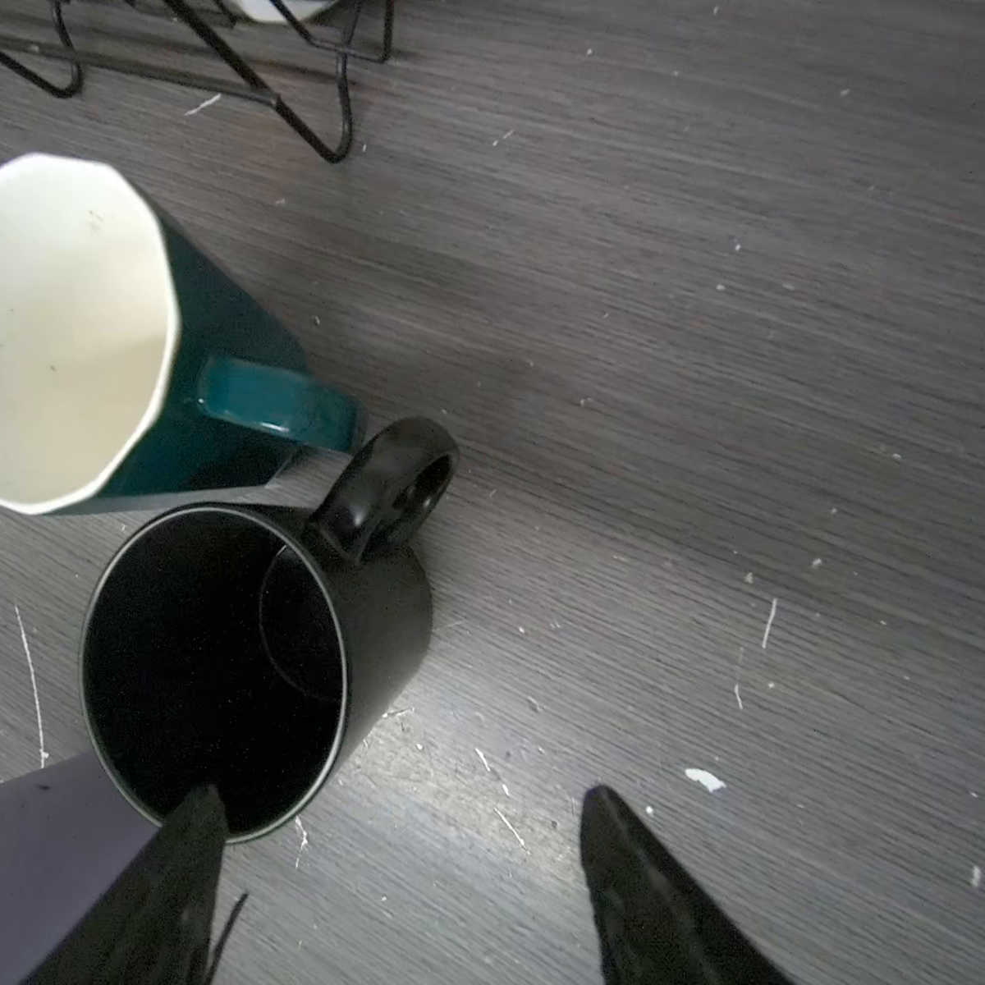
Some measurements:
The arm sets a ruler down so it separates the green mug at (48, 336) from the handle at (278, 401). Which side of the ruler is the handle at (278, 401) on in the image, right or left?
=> right
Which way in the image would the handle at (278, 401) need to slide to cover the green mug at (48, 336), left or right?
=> left
